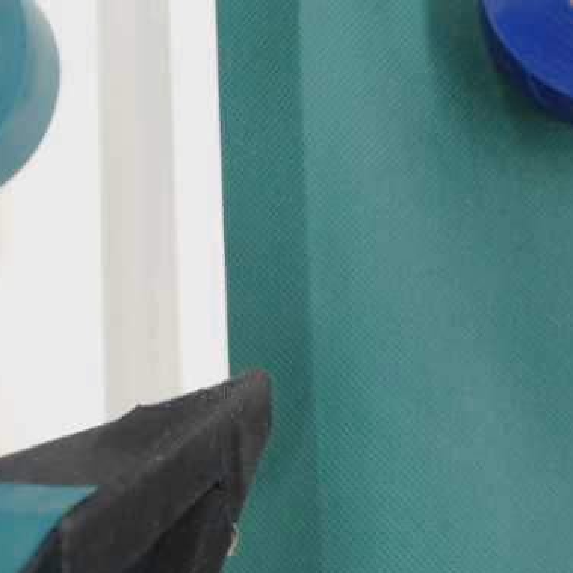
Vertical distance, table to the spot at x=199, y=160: 5.5 centimeters
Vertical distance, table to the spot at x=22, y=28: 2.4 centimeters
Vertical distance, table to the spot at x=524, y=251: 0.0 centimeters
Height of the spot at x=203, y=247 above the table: 5.4 centimeters
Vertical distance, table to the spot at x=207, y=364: 5.4 centimeters
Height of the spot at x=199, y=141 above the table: 5.5 centimeters
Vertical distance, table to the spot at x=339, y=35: 0.0 centimeters
